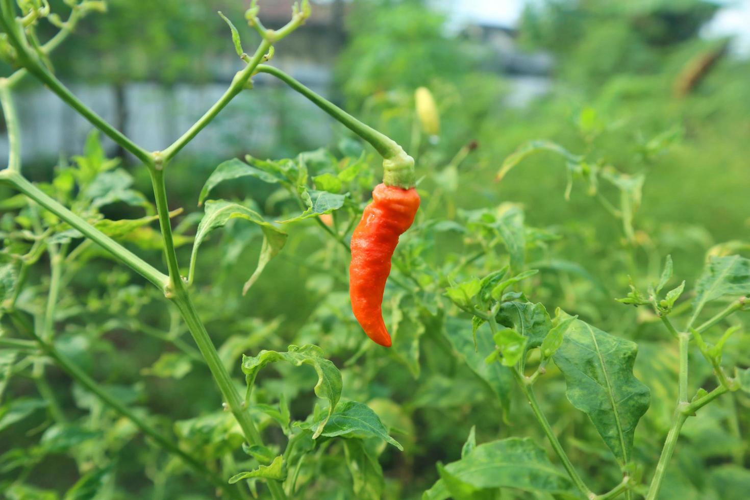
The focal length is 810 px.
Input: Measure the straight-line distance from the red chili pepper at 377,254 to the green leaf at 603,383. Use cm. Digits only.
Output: 6.7
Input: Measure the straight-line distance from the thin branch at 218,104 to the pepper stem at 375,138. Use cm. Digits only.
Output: 4.2
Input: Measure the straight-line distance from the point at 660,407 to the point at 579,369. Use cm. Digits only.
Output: 10.9
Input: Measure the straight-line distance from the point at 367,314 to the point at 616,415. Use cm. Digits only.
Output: 6.9
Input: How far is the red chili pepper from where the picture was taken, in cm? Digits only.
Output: 21.9
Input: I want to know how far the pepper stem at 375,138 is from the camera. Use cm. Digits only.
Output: 20.9
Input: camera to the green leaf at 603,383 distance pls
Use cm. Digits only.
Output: 20.0
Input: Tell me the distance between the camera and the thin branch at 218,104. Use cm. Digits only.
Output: 18.8
